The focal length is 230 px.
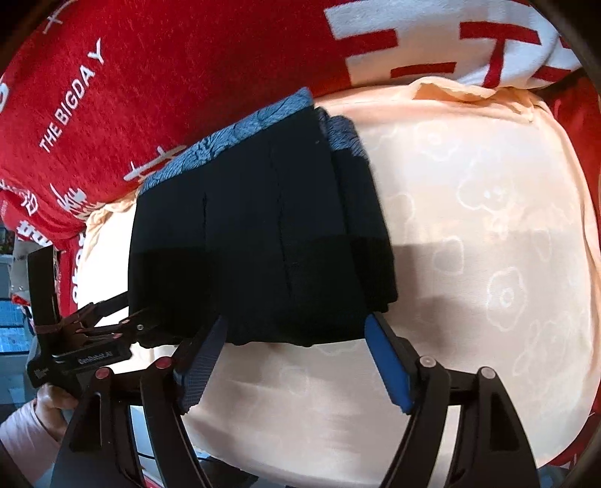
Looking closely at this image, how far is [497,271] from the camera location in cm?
13.2

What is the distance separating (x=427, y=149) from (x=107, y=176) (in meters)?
0.486

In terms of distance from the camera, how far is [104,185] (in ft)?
1.045

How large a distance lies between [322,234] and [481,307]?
5.46 inches

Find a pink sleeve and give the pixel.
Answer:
(34, 424)

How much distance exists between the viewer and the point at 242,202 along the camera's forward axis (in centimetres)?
18.6

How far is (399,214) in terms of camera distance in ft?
0.586

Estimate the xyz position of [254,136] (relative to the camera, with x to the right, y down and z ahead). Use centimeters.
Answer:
(-4.1, -11.0, 19.1)

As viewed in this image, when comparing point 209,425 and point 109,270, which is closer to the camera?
point 209,425

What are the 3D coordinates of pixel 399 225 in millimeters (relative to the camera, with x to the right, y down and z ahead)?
(83, -24, 177)

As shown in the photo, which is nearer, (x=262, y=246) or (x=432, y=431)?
(x=432, y=431)

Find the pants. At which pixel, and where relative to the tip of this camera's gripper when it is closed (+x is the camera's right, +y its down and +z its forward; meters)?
(255,233), offset (-0.034, -0.053, 0.047)

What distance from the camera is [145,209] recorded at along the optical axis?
23.9 centimetres

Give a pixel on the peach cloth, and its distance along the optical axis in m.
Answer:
(470,225), 0.149 m

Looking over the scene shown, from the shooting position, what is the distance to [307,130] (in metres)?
0.172

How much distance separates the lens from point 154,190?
23.9cm

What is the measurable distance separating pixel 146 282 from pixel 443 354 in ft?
0.961

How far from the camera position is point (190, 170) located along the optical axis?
0.220 meters

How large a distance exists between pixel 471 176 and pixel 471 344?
0.140 m
